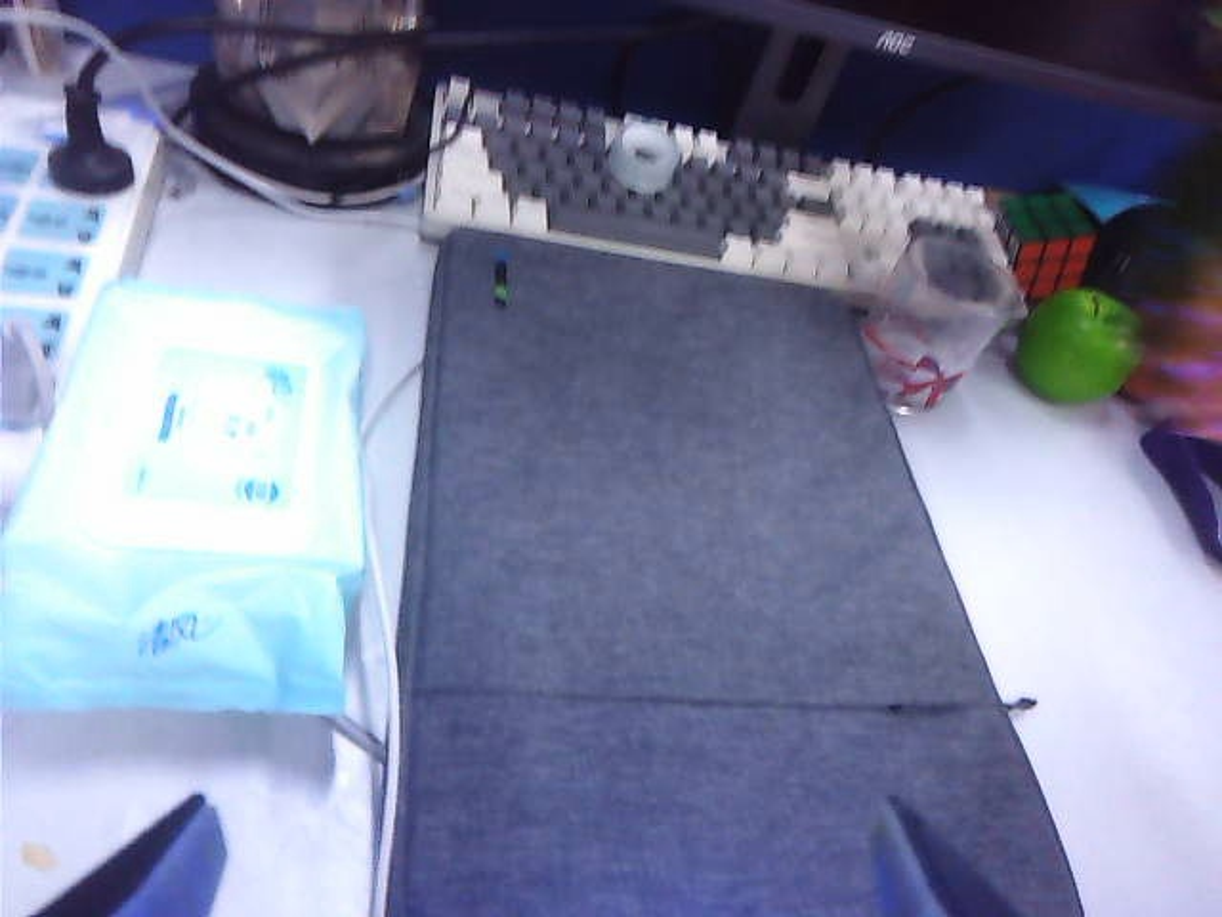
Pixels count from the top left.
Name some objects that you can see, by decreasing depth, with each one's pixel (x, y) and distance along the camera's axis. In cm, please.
1. Rubik's cube: [1049, 239]; 66.7 cm
2. green apple: [1081, 344]; 60.3 cm
3. white tape roll: [644, 157]; 60.2 cm
4. gray and white keyboard: [516, 163]; 57.5 cm
5. black computer monitor: [1142, 54]; 57.0 cm
6. clear plastic cup: [944, 300]; 52.9 cm
7. black power plug: [84, 163]; 44.7 cm
8. white power strip: [58, 249]; 41.7 cm
9. dark gray fabric mat: [682, 614]; 39.0 cm
10. white tape roll: [25, 375]; 33.2 cm
11. light blue wipes package: [186, 528]; 31.7 cm

